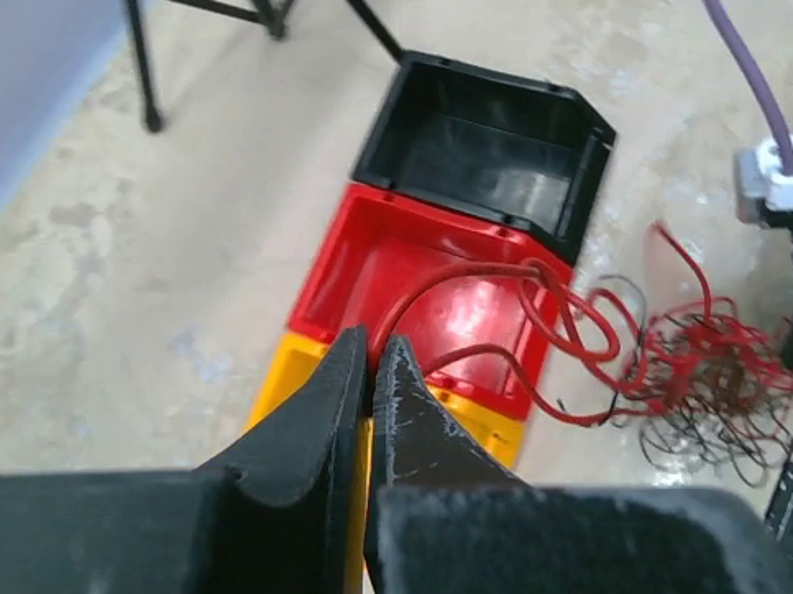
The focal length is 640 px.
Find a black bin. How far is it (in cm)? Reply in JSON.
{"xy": [503, 148], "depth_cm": 55.8}
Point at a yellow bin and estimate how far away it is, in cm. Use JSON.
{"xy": [499, 434], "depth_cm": 44.2}
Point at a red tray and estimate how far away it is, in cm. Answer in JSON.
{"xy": [386, 237], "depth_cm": 54.5}
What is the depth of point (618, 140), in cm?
54.9
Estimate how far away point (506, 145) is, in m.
0.559
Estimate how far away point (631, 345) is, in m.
0.493
